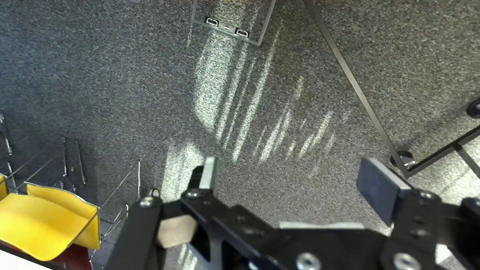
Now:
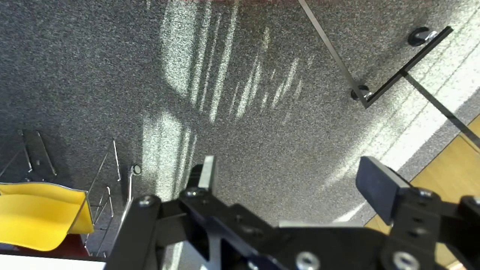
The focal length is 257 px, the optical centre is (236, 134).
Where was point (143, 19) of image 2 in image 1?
[182, 55]
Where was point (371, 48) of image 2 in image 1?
[419, 112]
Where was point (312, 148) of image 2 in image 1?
[341, 209]
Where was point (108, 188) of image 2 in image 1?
[126, 206]
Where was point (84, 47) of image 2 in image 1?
[127, 73]
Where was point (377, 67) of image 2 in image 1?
[426, 134]
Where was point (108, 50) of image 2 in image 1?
[148, 78]
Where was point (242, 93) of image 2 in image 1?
[268, 138]
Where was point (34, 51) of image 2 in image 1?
[86, 71]
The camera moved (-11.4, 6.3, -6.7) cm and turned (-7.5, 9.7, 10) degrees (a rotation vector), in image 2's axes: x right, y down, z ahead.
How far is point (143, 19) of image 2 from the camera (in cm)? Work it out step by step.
Same point in image 1: (182, 55)
Lens distortion: small
With the camera's turn undone = (182, 55) rotated by (7.5, -9.7, -10) degrees = (113, 27)
Disparity in x = 113 - 143 = -30 px
Pixels from centre = 113 - 236 = -123 px
Depth = (focal length * move right - pixels from centre * move ahead) / disparity = (257 * (-11.4) - (-123) * (-6.7)) / (-30) = (-2929.8 - 824.1) / (-30) = -3753.9 / (-30) = 125.1 cm
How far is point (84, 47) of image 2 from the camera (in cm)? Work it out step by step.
Same point in image 1: (127, 73)
Lens distortion: small
With the camera's turn undone = (127, 73) rotated by (7.5, -9.7, -10) degrees = (52, 55)
Disparity in x = 52 - 84 = -32 px
Pixels from centre = 52 - 236 = -184 px
Depth = (focal length * move right - pixels from centre * move ahead) / disparity = (257 * (-11.4) - (-184) * (-6.7)) / (-32) = (-2929.8 - 1232.8) / (-32) = -4162.6 / (-32) = 130.1 cm
